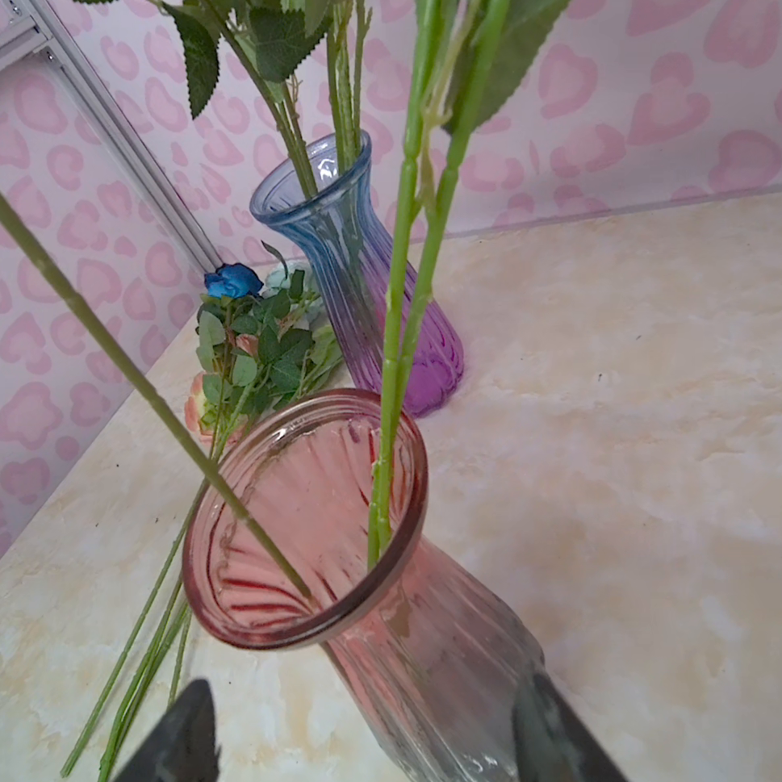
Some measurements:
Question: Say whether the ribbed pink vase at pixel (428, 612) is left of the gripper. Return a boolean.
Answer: false

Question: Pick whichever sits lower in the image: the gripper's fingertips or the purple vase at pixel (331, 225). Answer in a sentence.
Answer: In the image, the gripper's fingertips appear lower than the purple vase at pixel (331, 225).

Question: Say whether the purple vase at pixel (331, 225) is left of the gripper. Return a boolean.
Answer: true

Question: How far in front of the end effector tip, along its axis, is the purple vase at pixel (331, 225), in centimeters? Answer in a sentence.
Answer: The axial distance from the jaws to the purple vase at pixel (331, 225) is 33.3 centimeters.

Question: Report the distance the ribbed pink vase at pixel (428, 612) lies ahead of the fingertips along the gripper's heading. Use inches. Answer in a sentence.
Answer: The axial distance from the jaws to the ribbed pink vase at pixel (428, 612) is 3.8 inches.

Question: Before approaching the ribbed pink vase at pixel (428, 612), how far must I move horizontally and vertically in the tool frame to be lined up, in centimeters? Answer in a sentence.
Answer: To center the ribbed pink vase at pixel (428, 612) on the tool axis, the gripper moves 2.9 centimeters right and 8.4 centimeters down.

